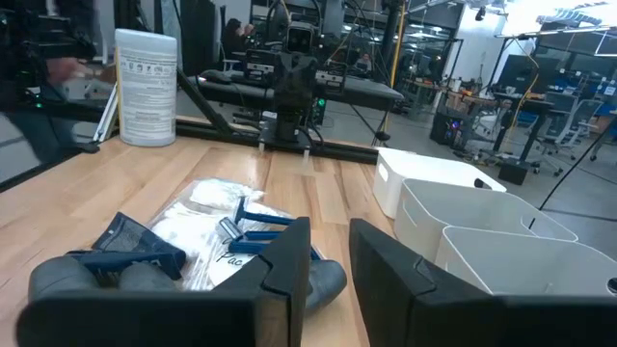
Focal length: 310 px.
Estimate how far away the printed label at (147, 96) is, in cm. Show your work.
Physical size ~ 15.8 cm
Opposite edges: (147, 51), (147, 139)
Apparent size = 139 - 51 = 88 px
Depth = focal length * physical size / apparent size = 310 * 15.8 / 88 = 55.7 cm
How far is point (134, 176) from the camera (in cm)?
47.9
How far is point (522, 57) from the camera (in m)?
3.486
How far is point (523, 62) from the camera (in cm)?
346.9
